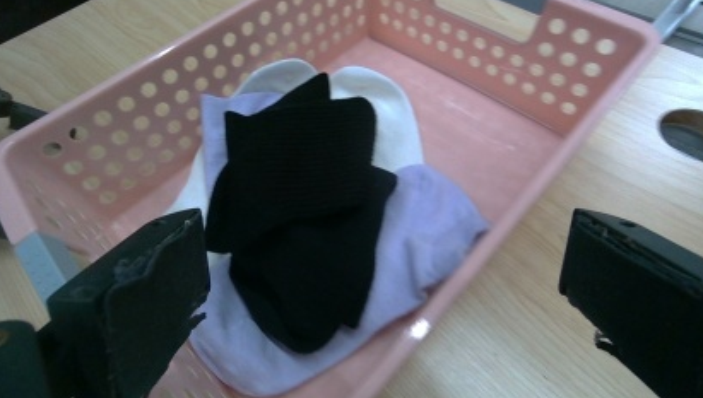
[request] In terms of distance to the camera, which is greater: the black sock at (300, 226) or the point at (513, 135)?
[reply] the point at (513, 135)
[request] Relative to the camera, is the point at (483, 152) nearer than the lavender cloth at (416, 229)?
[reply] nope
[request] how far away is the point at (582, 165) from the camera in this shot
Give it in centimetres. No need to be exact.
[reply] The depth is 25 cm.
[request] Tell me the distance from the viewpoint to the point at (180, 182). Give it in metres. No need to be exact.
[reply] Roughly 0.26 m.
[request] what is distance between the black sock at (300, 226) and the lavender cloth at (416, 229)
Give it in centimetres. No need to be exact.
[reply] About 7 cm apart.
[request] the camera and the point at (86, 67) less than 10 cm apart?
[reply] nope
